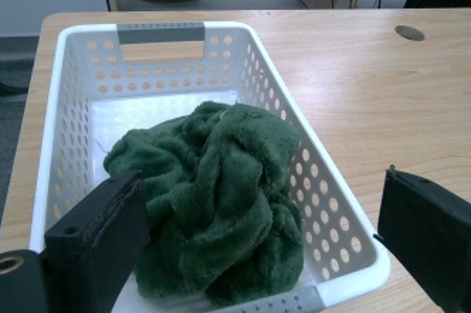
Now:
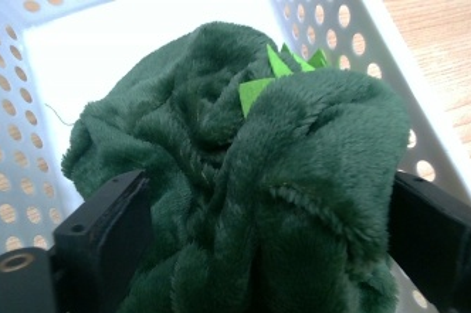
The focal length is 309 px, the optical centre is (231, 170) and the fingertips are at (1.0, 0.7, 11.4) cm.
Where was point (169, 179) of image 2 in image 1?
[171, 167]
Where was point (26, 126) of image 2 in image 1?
[82, 144]
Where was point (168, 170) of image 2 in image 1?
[171, 163]
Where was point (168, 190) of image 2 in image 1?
[169, 171]
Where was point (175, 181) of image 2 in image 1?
[174, 168]
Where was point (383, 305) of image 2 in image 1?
[294, 249]
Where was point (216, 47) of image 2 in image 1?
[210, 108]
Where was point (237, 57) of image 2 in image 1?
[220, 109]
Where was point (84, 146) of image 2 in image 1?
[122, 150]
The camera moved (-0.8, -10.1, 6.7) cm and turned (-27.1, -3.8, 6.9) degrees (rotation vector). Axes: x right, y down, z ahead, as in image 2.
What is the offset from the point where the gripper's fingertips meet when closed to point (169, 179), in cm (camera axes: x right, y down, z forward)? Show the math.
In image 1: (171, 167)
Lens distortion: small
Corrected for the turn = (171, 167) rotated by (27.1, 3.8, -6.9) degrees = (177, 17)
Disparity in y = 17 - 179 = -162 px
Pixels from centre = 17 - 170 = -153 px
Depth = (focal length · move down - pixels from centre · move ahead) / disparity = (309 · (-10.1) - (-153) · 6.7) / (-162) = (-3120.9 - (-1025.1)) / (-162) = -2095.8 / (-162) = 12.9 cm
Right of the camera = (x - centre x) · depth / focal length = (169 - 231) · 12.9 / 309 = -2.6 cm
Down from the camera = (y - centre y) · depth / focal length = (179 - 170) · 12.9 / 309 = 0.4 cm
Offset = (right, down, depth) - fingertips = (-2.6, 0.4, 12.9) - (1.0, 0.7, 11.4) = (-3.6, -0.3, 1.5) cm
Would the fingertips close on that exact spot? no
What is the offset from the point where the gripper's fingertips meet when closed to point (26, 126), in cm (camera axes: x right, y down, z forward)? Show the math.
In image 1: (82, 144)
Lens distortion: small
Corrected for the turn = (82, 144) rotated by (27.1, 3.8, -6.9) degrees = (75, 3)
Disparity in y = 3 - 126 = -123 px
Pixels from centre = 3 - 170 = -167 px
Depth = (focal length · move down - pixels from centre · move ahead) / disparity = (309 · (-10.1) - (-167) · 6.7) / (-123) = (-3120.9 - (-1118.9)) / (-123) = -2002 / (-123) = 16.3 cm
Right of the camera = (x - centre x) · depth / focal length = (26 - 231) · 16.3 / 309 = -10.8 cm
Down from the camera = (y - centre y) · depth / focal length = (126 - 170) · 16.3 / 309 = -2.3 cm
Offset = (right, down, depth) - fingertips = (-10.8, -2.3, 16.3) - (1.0, 0.7, 11.4) = (-11.8, -3.0, 4.9) cm
Would the fingertips close on that exact spot? no
